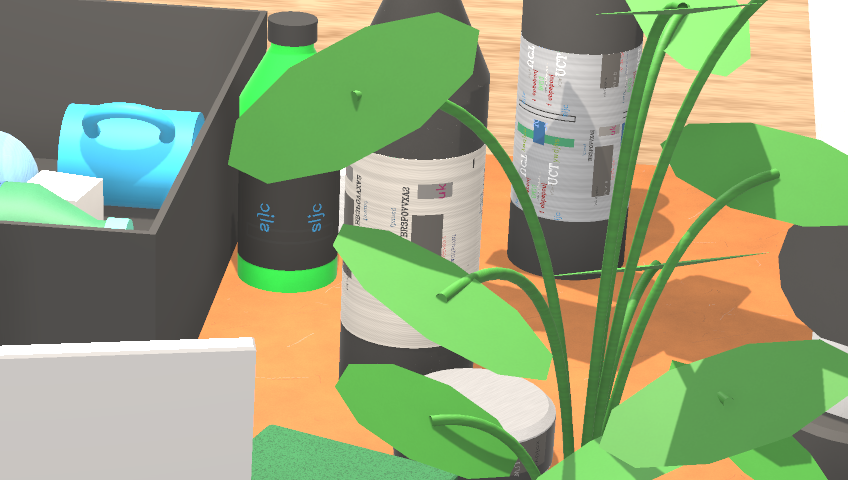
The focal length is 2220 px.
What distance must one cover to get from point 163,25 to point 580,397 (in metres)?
0.438

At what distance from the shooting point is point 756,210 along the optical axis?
82.5 cm

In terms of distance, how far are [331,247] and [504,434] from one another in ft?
1.901

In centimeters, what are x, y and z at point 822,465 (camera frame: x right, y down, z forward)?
(20.8, 11.8, 116.3)

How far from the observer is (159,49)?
1521 mm

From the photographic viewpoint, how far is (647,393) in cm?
73.5

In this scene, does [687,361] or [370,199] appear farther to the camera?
[687,361]

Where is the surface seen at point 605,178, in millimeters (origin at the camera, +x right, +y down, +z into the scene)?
(113, -38, 1388)

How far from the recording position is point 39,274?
115.4 centimetres

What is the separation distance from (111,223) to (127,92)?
0.222 meters

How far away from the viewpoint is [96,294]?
115.6 cm

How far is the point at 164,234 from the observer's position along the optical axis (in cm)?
116.7

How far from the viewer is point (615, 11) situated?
1.345 meters

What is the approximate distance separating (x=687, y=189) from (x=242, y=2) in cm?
43.1

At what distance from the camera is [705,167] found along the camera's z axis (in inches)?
32.80

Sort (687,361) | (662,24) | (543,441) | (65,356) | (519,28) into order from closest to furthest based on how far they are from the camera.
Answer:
(662,24) < (65,356) < (543,441) < (687,361) < (519,28)

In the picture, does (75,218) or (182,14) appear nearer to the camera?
(75,218)
